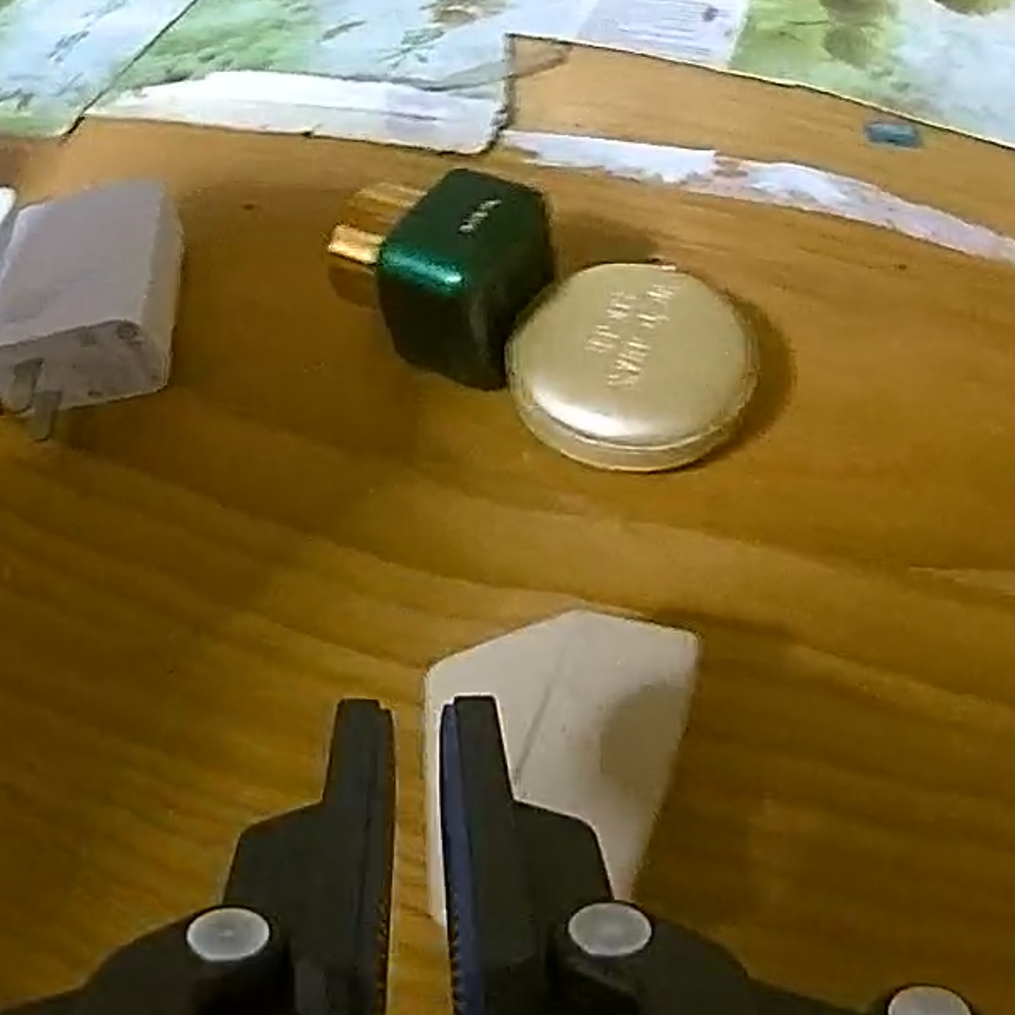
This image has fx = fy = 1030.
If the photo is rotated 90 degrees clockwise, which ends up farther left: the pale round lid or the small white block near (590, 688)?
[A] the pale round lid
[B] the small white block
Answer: [B]
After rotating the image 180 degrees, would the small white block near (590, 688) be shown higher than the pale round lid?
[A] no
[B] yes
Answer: [B]
